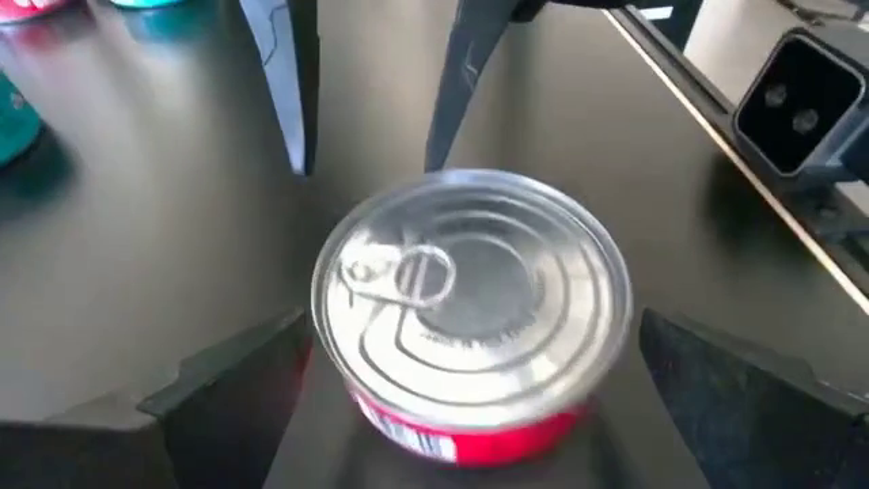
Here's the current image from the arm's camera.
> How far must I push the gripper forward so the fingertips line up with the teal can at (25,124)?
Approximately 0.139 m.
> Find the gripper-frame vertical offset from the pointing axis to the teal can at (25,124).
Up: 0.039 m.
